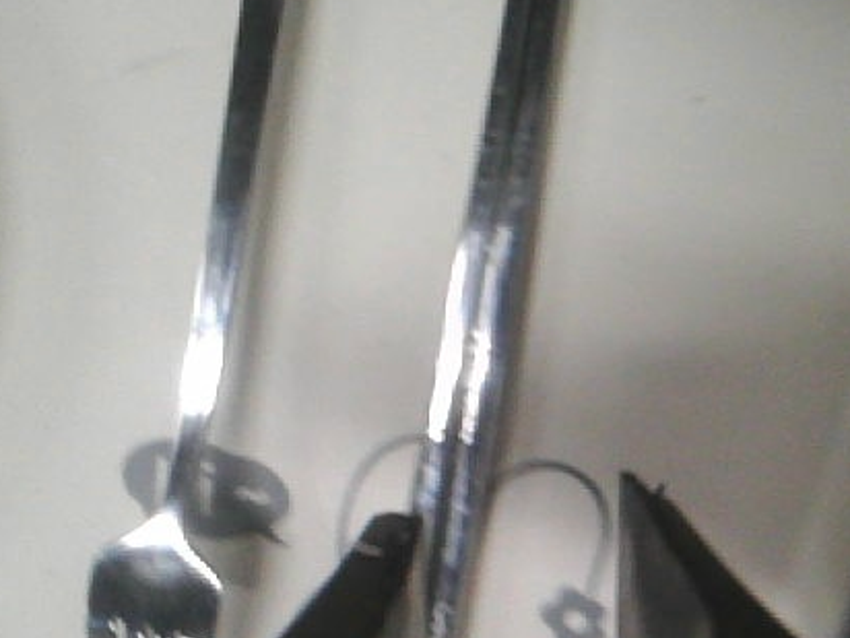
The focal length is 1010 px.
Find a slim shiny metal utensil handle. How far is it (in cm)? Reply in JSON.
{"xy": [487, 277], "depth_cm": 17.1}
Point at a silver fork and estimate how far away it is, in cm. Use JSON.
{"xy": [153, 593], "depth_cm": 18.1}
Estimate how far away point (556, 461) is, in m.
0.174
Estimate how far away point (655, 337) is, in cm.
16.9
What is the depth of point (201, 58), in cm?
17.2
